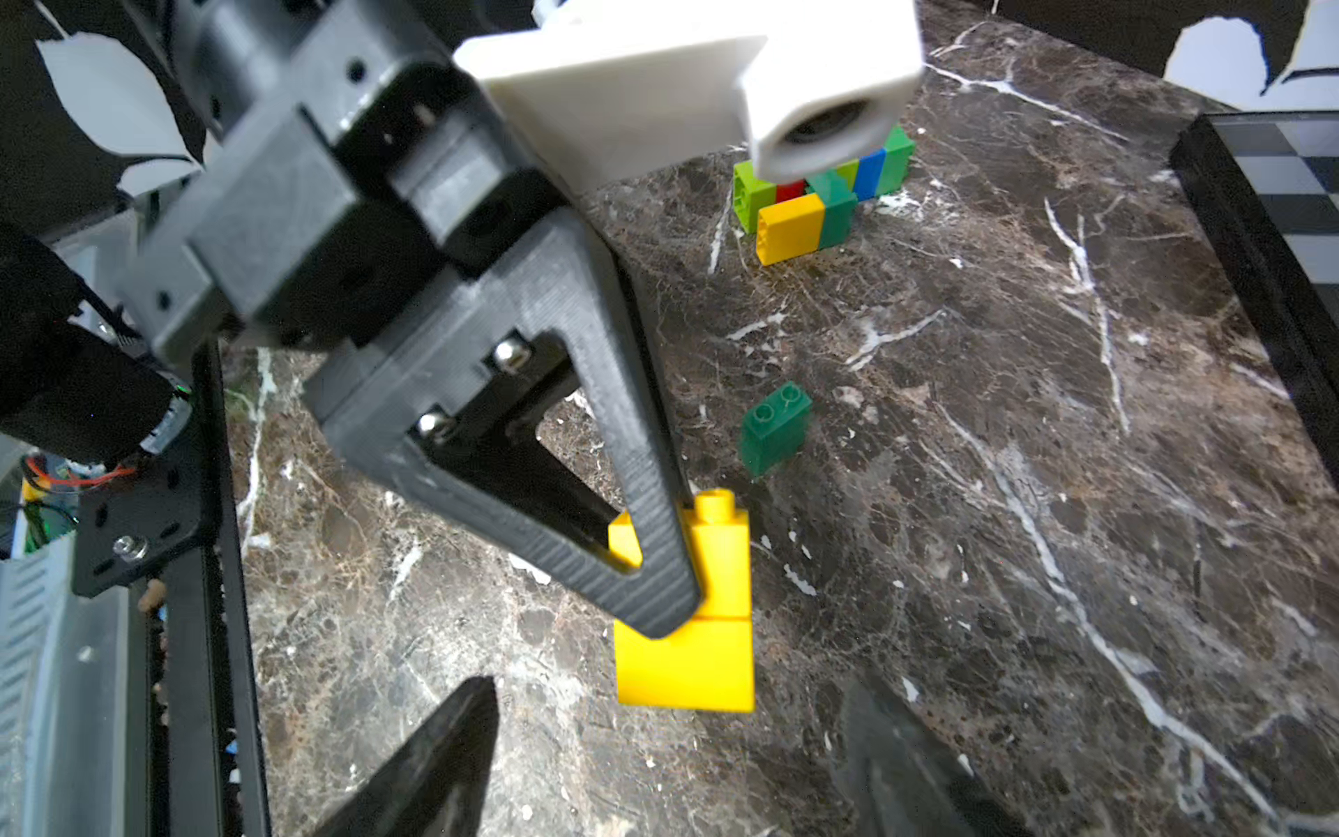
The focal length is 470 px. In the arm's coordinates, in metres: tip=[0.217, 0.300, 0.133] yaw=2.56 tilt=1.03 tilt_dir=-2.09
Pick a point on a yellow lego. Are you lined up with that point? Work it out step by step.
Yellow lego: pixel (694, 652)
Going straight down, the gripper lands at: (671, 703)
Offset right in the picture ≈ 0.006 m
Offset up in the picture ≈ 0.010 m
Picture right, in the arm's axes = (cos(yaw), sin(yaw)) = (cos(2.56), sin(2.56)) = (-0.836, 0.549)
Picture up, in the arm's axes = (-sin(yaw), cos(yaw)) = (-0.549, -0.836)
Move = offset right × picture right + offset up × picture up = 0.006 × (-0.836, 0.549) + 0.010 × (-0.549, -0.836) = (-0.011, -0.005) m
Goal = tip + move = (0.217, 0.300) + (-0.011, -0.005) = (0.206, 0.295) m
Distance to move = √((-0.011)² + (-0.005)²) = 0.012 m
Lined up (within 0.02 m)? 0.012 < 0.02, so yes
